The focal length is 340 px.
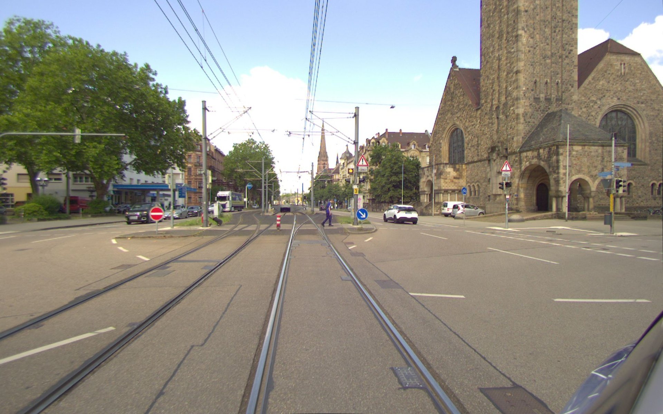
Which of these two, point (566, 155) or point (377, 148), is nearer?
point (566, 155)

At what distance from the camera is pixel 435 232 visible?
59.8ft

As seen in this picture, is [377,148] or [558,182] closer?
[558,182]

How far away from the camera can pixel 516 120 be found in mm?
36423

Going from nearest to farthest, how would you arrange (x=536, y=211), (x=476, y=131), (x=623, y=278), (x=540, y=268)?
(x=623, y=278)
(x=540, y=268)
(x=536, y=211)
(x=476, y=131)

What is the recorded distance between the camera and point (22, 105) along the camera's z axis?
3639 cm

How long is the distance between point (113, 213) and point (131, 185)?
23834 mm

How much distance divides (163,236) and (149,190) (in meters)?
72.3

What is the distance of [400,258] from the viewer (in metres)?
9.17

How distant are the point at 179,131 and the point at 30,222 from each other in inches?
822

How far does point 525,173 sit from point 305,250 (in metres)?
33.1

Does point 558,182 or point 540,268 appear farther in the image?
point 558,182

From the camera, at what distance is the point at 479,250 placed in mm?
11106

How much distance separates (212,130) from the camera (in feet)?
67.0

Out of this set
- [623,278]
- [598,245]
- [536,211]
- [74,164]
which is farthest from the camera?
[74,164]

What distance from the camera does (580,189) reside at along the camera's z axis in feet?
120

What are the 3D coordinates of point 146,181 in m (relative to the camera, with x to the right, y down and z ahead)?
(-42.05, -4.71, 79.67)

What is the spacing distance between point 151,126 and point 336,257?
140ft

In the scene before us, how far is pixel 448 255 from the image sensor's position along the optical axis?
9869 millimetres

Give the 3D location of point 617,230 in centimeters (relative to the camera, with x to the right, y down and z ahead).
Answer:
(1716, 159, 2024)

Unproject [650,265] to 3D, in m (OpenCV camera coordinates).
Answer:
(8.13, 1.51, 8.62)

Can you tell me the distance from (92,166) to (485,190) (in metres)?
44.5

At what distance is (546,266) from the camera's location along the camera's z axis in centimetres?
841
